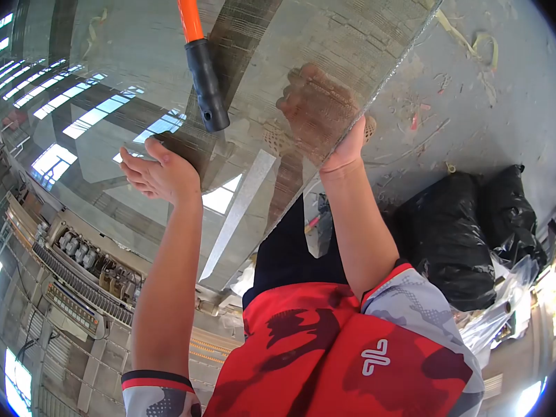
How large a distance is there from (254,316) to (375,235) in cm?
35.3

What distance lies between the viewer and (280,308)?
43.6cm

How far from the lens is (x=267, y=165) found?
0.28 metres

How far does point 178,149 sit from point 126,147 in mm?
111

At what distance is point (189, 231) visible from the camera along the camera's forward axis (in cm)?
27.7

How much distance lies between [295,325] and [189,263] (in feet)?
0.60

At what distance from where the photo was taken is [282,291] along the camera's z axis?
47.3 cm

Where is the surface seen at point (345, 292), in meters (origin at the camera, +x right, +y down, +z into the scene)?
(0.150, 0.186, 0.429)

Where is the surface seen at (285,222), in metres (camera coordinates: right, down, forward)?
(0.024, 0.043, 0.646)

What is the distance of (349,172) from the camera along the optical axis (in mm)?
268

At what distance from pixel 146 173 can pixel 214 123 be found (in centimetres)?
15.8

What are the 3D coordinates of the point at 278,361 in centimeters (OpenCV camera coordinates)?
(0.3, 19.4, 21.9)

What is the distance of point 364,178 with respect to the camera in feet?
0.90

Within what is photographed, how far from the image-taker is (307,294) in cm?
43.8

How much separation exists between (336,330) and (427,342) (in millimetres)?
142

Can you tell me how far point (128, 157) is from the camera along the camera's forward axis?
28.6 cm

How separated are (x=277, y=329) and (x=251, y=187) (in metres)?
0.23

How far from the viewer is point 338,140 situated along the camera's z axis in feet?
0.79
